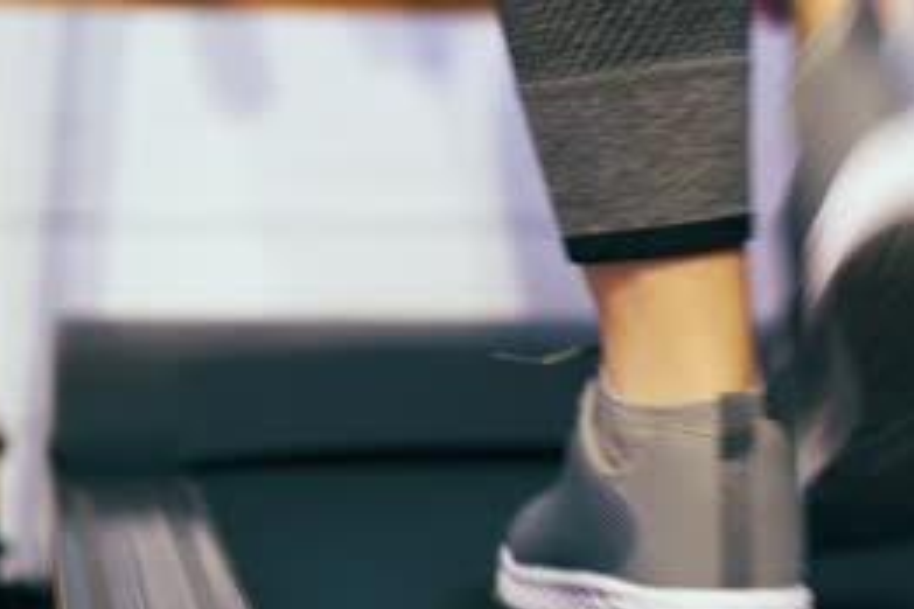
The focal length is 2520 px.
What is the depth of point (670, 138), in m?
1.27
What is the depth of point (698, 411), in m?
1.26
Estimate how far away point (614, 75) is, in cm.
127.0
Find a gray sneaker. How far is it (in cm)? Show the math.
Position in the image: (670, 544)
Edges: (544, 491), (810, 600)
Apparent size = √((810 − 544)² + (600 − 491)²) = 287 px
Actual size ≈ 14.5 cm
Distance = focal length × actual size ÷ apparent size = 2520 × 14.5 ÷ 287 = 127.3 cm
